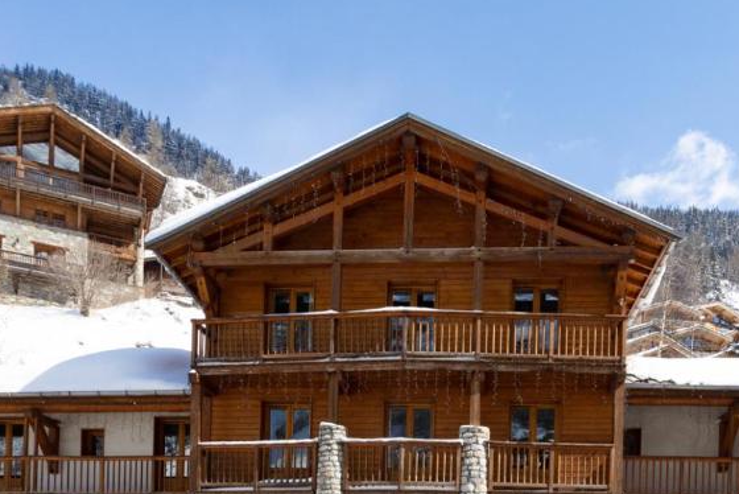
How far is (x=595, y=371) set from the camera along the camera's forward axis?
70.2ft

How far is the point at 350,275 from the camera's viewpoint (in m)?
24.4

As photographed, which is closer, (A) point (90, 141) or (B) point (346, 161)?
(B) point (346, 161)

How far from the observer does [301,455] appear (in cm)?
2345

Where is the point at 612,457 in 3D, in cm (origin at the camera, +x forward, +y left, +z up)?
(2122, -528, -457)

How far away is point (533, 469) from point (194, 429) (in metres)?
7.71

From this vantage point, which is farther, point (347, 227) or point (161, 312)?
point (161, 312)

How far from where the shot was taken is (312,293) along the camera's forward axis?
80.9ft

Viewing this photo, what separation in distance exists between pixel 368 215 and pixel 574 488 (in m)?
8.31

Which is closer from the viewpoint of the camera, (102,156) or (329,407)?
(329,407)

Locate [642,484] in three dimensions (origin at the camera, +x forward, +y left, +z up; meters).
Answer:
(22.64, -6.32, -5.50)

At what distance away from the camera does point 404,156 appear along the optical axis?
23.7m

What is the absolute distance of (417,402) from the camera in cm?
2358

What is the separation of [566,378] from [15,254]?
1552 inches

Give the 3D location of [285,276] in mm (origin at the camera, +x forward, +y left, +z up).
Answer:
(24820, 2073, -745)

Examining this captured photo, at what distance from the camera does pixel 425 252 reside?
2325cm

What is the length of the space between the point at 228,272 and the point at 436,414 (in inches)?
245

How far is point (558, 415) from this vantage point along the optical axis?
76.4ft

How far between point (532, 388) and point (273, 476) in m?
6.36

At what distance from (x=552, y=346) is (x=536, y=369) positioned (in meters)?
0.61

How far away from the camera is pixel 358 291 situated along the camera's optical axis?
79.8ft
